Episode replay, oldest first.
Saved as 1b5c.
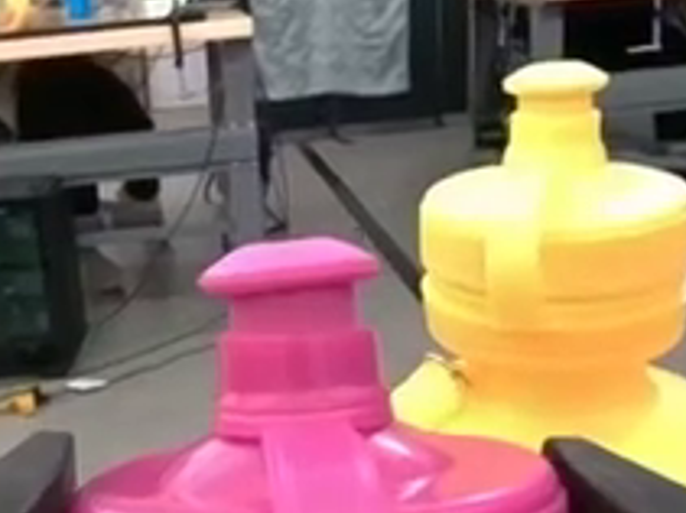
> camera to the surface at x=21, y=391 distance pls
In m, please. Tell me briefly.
The surface at x=21, y=391 sits about 2.59 metres away.
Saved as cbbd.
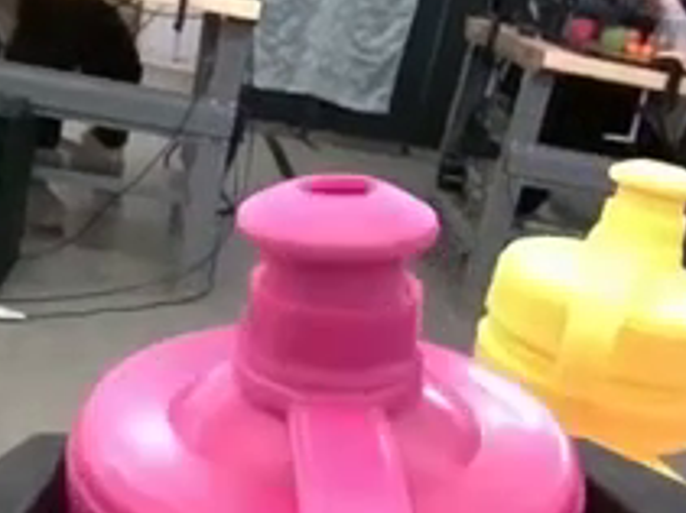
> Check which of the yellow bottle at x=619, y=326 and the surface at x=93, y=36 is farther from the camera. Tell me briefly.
It's the surface at x=93, y=36.
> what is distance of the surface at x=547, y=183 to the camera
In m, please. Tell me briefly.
The surface at x=547, y=183 sits about 3.32 metres away.
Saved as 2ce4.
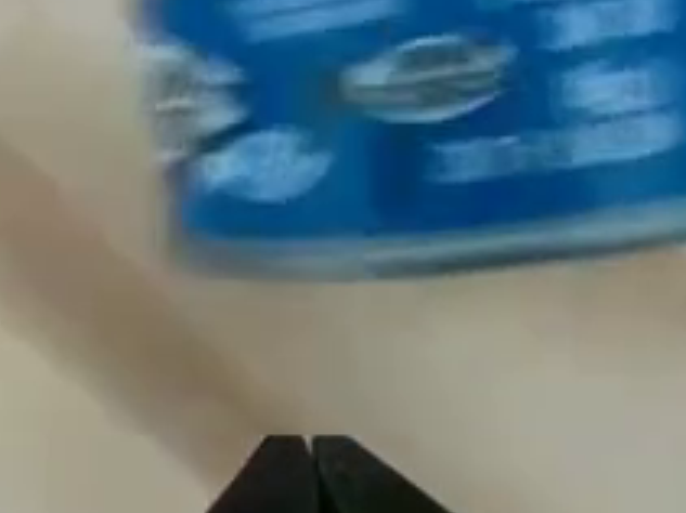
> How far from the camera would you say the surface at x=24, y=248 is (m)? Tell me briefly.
It's roughly 0.18 metres from the lens.
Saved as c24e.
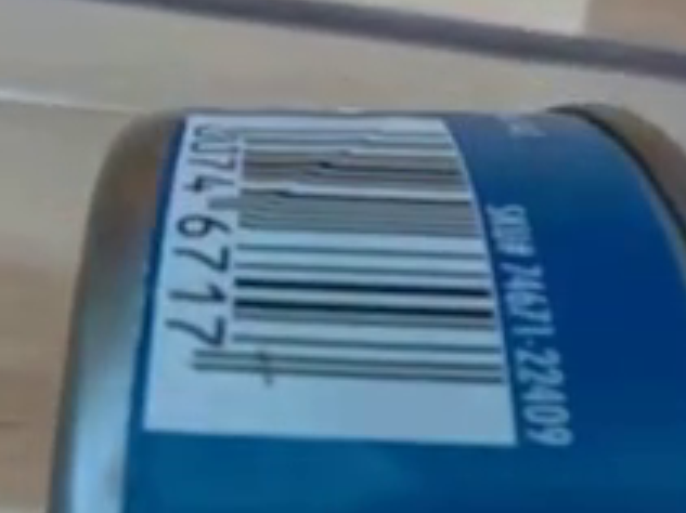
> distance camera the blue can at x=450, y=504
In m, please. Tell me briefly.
Depth: 0.06 metres.
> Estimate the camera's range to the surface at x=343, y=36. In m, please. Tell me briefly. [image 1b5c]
5.39 metres or so.
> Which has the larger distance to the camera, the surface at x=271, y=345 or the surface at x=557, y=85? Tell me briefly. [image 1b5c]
the surface at x=557, y=85
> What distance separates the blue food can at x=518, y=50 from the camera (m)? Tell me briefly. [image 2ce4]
It's roughly 0.09 metres from the lens.
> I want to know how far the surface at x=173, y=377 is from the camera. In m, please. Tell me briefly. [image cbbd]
Approximately 0.10 metres.
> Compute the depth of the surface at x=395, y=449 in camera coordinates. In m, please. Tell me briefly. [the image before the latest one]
Somewhere near 0.19 metres.
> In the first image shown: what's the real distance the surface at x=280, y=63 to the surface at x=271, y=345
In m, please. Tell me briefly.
The distance is about 5.36 metres.
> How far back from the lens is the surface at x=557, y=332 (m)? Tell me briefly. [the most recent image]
About 0.07 metres.
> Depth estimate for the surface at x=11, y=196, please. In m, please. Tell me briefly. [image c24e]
Close to 0.16 metres.
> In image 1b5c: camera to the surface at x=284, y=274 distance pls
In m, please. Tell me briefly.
I'd say 0.09 metres.
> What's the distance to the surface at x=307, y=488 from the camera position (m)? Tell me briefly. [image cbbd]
It's roughly 0.08 metres from the lens.
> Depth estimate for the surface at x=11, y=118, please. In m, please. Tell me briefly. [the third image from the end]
The surface at x=11, y=118 sits about 2.61 metres away.
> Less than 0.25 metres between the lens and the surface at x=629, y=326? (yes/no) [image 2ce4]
yes
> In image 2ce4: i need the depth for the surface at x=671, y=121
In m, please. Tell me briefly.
Around 0.09 metres.
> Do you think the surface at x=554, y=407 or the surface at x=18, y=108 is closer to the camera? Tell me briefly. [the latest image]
The surface at x=554, y=407, it seems.
